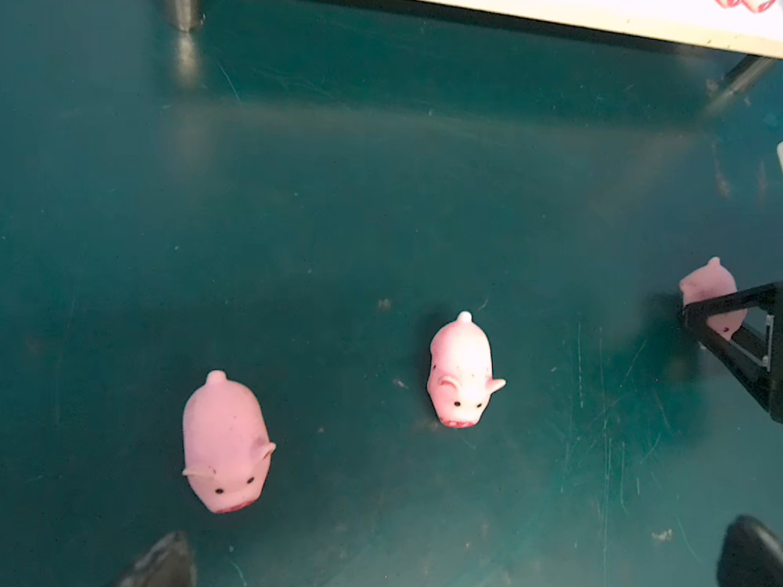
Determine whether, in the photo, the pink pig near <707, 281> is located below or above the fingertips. above
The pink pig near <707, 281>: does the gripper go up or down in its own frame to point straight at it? down
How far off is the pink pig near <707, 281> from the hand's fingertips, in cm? 29.2 centimeters
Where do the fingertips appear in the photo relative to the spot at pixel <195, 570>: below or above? above
